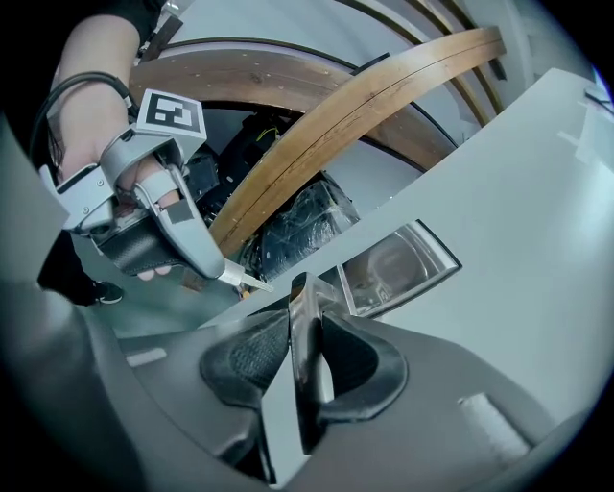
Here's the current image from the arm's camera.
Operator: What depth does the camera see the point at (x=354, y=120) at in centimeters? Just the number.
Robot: 33.2
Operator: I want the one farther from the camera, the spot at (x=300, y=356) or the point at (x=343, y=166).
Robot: point at (x=343, y=166)
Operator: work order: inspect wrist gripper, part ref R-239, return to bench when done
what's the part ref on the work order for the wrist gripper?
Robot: R-239
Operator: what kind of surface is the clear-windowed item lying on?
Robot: a plain pale tabletop
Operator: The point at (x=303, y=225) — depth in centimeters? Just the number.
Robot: 94.5
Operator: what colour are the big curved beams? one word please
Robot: brown
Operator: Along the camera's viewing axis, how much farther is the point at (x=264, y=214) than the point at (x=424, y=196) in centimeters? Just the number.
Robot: 37.9
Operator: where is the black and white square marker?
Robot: it's on the device worn on the person's hand.
